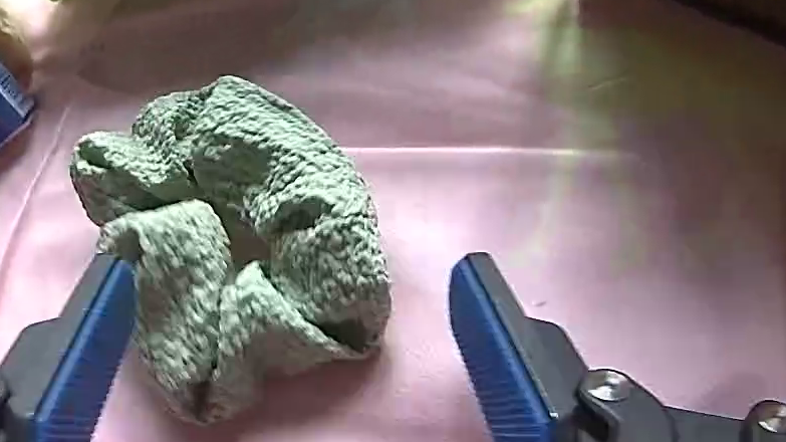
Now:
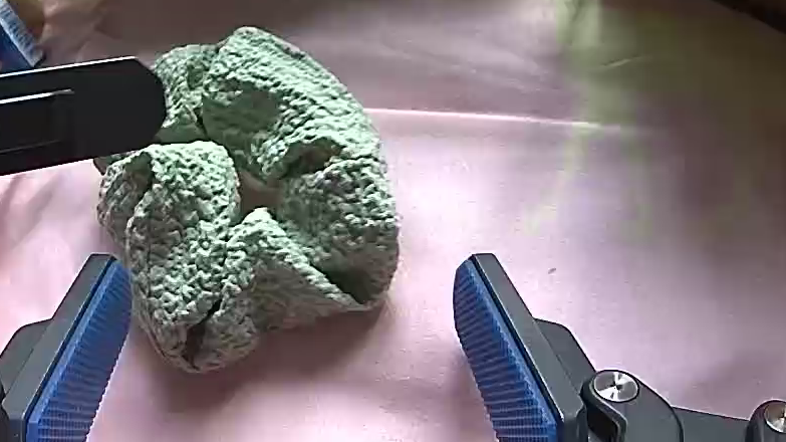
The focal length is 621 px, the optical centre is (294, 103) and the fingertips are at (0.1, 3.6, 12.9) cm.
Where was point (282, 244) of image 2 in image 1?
[275, 303]
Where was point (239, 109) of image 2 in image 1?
[230, 164]
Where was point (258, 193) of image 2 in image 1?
[252, 244]
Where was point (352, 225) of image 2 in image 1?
[344, 283]
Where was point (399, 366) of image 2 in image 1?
[398, 406]
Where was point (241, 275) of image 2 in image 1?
[235, 338]
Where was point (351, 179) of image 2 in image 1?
[341, 237]
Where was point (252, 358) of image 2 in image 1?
[254, 409]
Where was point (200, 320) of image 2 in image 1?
[201, 380]
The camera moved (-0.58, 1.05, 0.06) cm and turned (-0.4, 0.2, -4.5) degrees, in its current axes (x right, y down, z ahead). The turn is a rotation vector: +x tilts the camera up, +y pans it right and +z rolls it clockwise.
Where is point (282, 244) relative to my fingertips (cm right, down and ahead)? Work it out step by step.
In image 1: (275, 303)
Lens distortion: too large to triangulate
Depth by eye ≈ 13.0 cm
Right of the camera = (x − centre x) × depth / focal length = (282 − 294) × 13.0 / 621 = -0.3 cm
Down from the camera = (y − centre y) × depth / focal length = (244 − 103) × 13.0 / 621 = 3.0 cm
Offset = (right, down, depth) − fingertips = (-0.3, 3.0, 13.0) − (0.1, 3.6, 12.9) = (-0.4, -0.6, 0.1) cm
If I closed now, would that point be between the fingertips? yes
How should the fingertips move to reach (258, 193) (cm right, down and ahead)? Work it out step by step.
In image 1: (252, 244)
Lens distortion: small
With the camera's turn undone = (252, 244) rotated by (0.4, -0.2, 4.5) degrees = (239, 236)
Shift in y = 236 − 193 = 43 px
Pixels from centre = 236 − 103 = 133 px
Depth = (focal length × move down − pixels from centre × move ahead) / shift = (621 × 1.05 − 133 × 0.06) / 43 = (652.05 − 7.98) / 43 = 644.07 / 43 = 15.0 cm
Right of the camera = (x − centre x) × depth / focal length = (258 − 294) × 15.0 / 621 = -0.9 cm
Down from the camera = (y − centre y) × depth / focal length = (193 − 103) × 15.0 / 621 = 2.2 cm
Offset = (right, down, depth) − fingertips = (-0.9, 2.2, 15.0) − (0.1, 3.6, 12.9) = (-1.0, -1.4, 2.1) cm
If I closed now, would that point be between the fingertips? no
